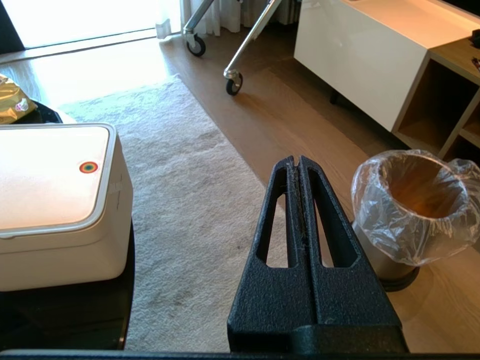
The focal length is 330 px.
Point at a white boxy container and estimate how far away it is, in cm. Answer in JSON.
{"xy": [40, 185], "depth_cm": 30.6}
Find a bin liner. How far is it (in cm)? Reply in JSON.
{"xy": [422, 196], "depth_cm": 79.7}
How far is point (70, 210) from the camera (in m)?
0.292
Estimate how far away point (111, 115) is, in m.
1.263
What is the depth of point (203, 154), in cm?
116.0
